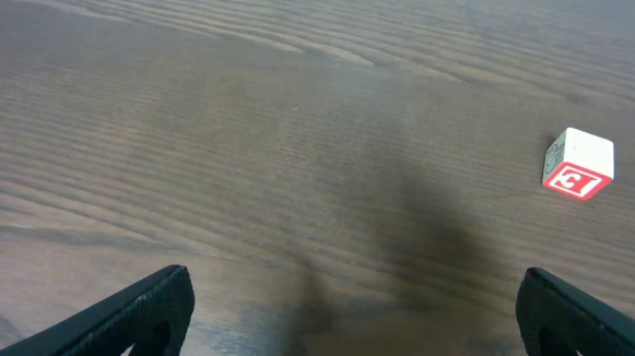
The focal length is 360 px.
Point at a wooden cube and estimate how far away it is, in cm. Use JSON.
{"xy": [579, 161], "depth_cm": 21.6}
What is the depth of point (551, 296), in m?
0.080
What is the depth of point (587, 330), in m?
0.068
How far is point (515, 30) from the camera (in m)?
0.341
